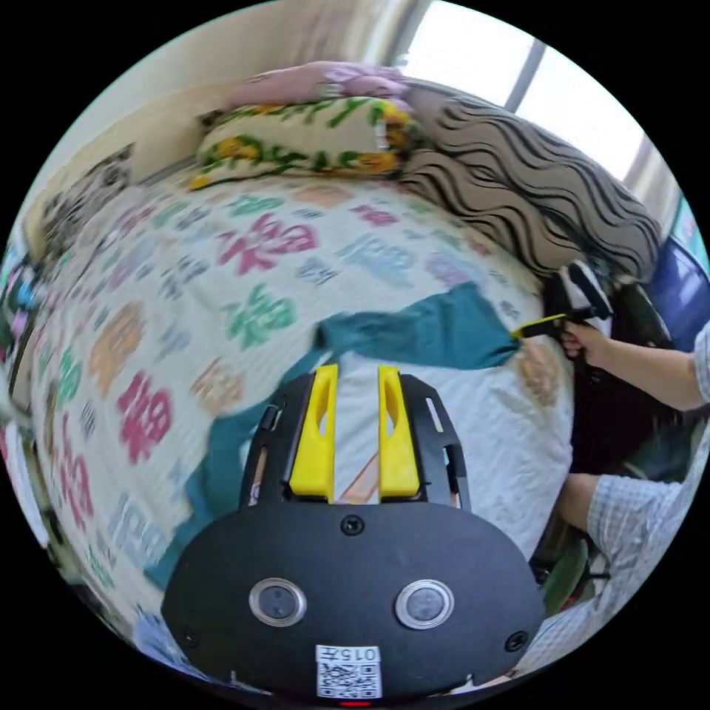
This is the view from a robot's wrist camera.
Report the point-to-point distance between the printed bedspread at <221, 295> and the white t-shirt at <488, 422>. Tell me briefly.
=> They're about 45.8 centimeters apart.
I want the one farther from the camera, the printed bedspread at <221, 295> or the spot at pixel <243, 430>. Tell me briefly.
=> The printed bedspread at <221, 295> is further away.
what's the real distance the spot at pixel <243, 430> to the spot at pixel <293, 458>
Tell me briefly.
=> My estimate is 17.3 centimeters.
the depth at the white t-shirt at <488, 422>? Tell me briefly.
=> About 27.2 centimeters from the camera.
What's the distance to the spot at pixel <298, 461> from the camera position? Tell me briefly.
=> Looks like 6.8 centimeters.
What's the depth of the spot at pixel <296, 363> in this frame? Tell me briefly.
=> The spot at pixel <296, 363> sits about 24.3 centimeters away.
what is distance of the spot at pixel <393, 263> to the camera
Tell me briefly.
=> About 37.6 centimeters from the camera.
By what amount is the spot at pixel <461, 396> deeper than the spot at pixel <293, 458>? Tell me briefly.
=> The spot at pixel <461, 396> sits 21.0 centimeters further back.
